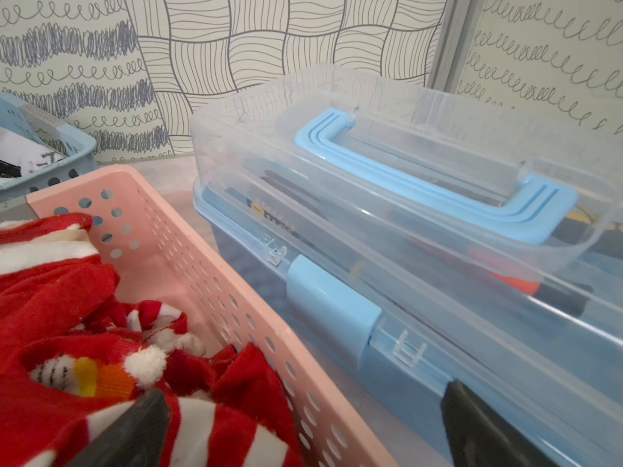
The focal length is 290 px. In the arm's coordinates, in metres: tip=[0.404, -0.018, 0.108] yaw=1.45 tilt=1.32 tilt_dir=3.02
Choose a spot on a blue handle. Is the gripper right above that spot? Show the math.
Blue handle: at (435, 192)
Going straight down, the gripper lands at: (302, 450)
Error right in the picture ≈ 0.057 m
Error up in the picture ≈ 0.065 m
Picture right, in the arm's axes = (cos(yaw), sin(yaw)) = (cos(1.45), sin(1.45)) = (0.121, 0.993)
Picture up, in the arm's axes = (-sin(yaw), cos(yaw)) = (-0.993, 0.121)
Move = error right × picture right + error up × picture up = 0.057 × (0.121, 0.993) + 0.065 × (-0.993, 0.121) = (-0.058, 0.064) m
Target = tip + move = (0.404, -0.018) + (-0.058, 0.064) = (0.346, 0.046) m
Distance to move = √((-0.058)² + 0.064²) = 0.086 m
Lined up (within 0.02 m)? 0.086 ≥ 0.02, so no
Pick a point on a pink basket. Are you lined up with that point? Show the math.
Pink basket: at (204, 263)
Going straight down, the gripper lands at: (302, 450)
Error right in the picture ≈ -0.050 m
Error up in the picture ≈ 0.063 m
Picture right, in the arm's axes = (cos(yaw), sin(yaw)) = (cos(1.45), sin(1.45)) = (0.121, 0.993)
Picture up, in the arm's axes = (-sin(yaw), cos(yaw)) = (-0.993, 0.121)
Move = error right × picture right + error up × picture up = -0.050 × (0.121, 0.993) + 0.063 × (-0.993, 0.121) = (-0.069, -0.042) m
Target = tip + move = (0.404, -0.018) + (-0.069, -0.042) = (0.335, -0.060) m
Distance to move = √((-0.069)² + (-0.042)²) = 0.081 m
Lined up (within 0.02 m)? 0.081 ≥ 0.02, so no
